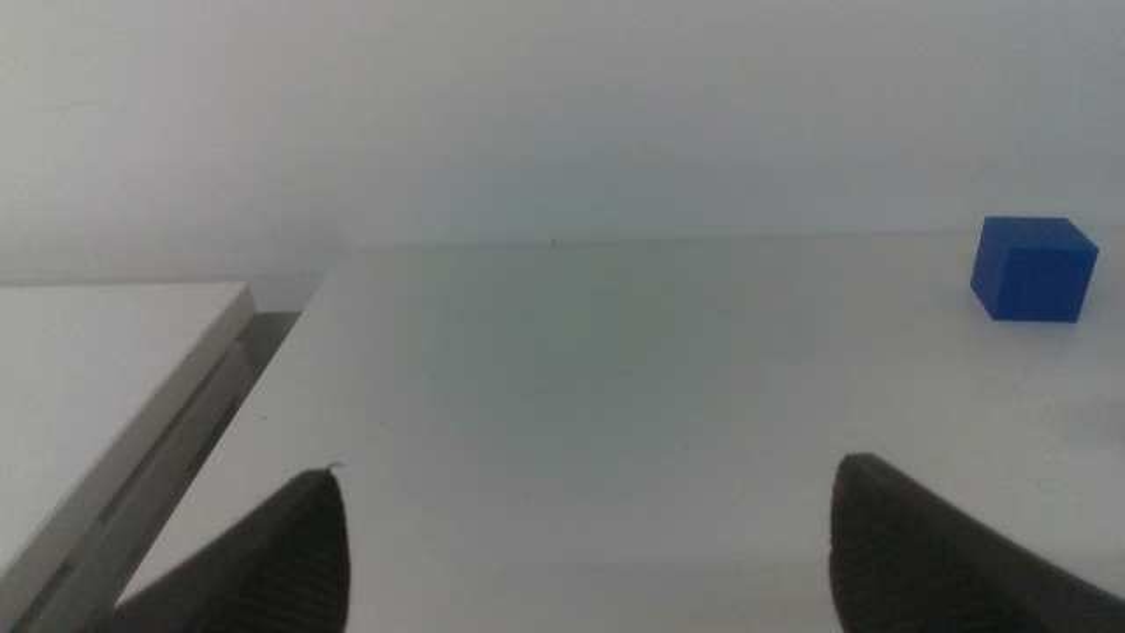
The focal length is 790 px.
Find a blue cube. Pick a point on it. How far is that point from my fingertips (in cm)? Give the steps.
Where the fingertips would meet: pixel (596, 512), depth ≈ 11.9 cm
Blue cube: pixel (1037, 255), depth ≈ 47.3 cm
Forward = object depth − fingertip depth = 47.3 − 11.9 = 35.4 cm
Right of the fingertips ≈ 27.2 cm
Down from the fingertips ≈ -6.7 cm
Distance = √(forward² + right² + down²) = √(35.4² + 27.2² + (-6.7)²) = 45.1 cm
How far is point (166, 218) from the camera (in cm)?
65.0
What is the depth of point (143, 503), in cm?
46.5
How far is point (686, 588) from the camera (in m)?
0.326
